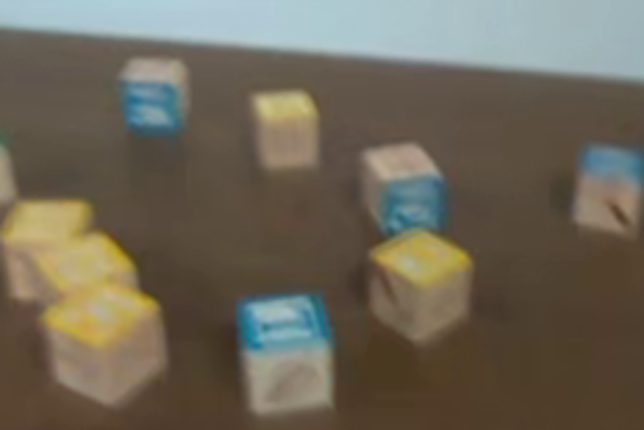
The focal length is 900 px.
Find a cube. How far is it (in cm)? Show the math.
Pixel: (287, 334)
Edges: (283, 295), (291, 411)
Size in pixels = √((291 − 283)² + (411 − 295)²) = 116 px
Physical size ≈ 4.3 cm
Depth = focal length × physical size / size in pixels = 900 × 4.3 / 116 = 33.4 cm
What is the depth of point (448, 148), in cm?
52.1
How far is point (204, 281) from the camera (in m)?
0.404
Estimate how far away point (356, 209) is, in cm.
46.0
